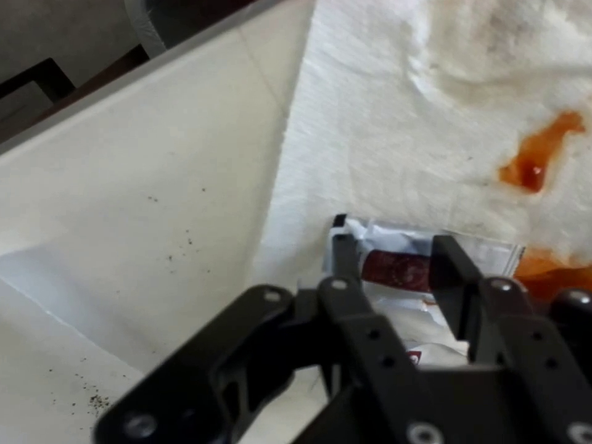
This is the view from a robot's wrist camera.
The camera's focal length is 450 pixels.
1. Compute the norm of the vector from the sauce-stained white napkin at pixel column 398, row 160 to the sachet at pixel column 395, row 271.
1.8 in
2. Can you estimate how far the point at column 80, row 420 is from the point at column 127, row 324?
3.6 in
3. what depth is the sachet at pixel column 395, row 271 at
7.0 in
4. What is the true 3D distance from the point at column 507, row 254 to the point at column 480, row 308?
2.2 in
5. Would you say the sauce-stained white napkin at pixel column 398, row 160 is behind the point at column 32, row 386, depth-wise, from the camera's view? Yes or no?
no
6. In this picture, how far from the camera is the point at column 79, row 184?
6.8 in
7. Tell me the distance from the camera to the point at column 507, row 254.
6.9 in
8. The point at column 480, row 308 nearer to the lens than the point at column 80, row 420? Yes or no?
yes
